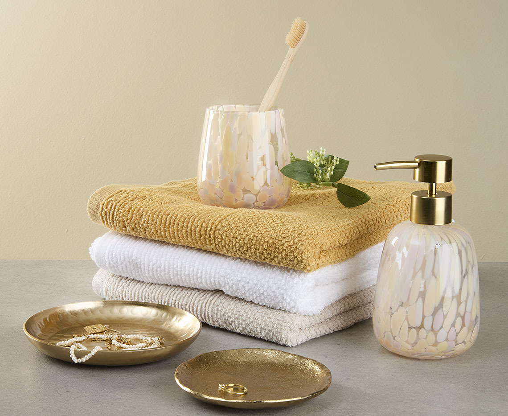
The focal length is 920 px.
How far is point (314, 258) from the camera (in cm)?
80.2
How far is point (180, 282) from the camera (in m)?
0.880
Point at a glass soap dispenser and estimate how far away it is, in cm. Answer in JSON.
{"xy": [427, 273], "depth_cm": 77.9}
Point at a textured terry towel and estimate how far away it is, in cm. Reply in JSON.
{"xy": [258, 228], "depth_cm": 82.1}
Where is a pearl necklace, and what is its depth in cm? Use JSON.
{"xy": [109, 342], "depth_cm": 80.2}
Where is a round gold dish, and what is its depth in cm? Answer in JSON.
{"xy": [117, 320], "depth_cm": 85.3}
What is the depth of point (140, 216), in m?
0.889
